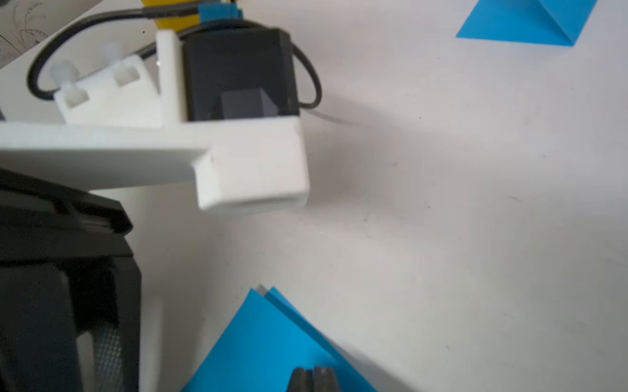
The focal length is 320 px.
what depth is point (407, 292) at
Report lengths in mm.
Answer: approx. 113 millimeters
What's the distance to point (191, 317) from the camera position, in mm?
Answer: approx. 130 millimeters
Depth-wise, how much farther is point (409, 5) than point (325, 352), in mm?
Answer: approx. 119 millimeters
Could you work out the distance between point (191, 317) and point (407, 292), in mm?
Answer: approx. 87 millimeters
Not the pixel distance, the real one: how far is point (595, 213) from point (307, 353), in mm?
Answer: approx. 110 millimeters
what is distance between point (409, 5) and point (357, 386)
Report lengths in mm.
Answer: approx. 226 millimeters
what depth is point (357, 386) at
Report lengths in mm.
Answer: approx. 100 millimeters
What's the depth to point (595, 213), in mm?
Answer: approx. 113 millimeters
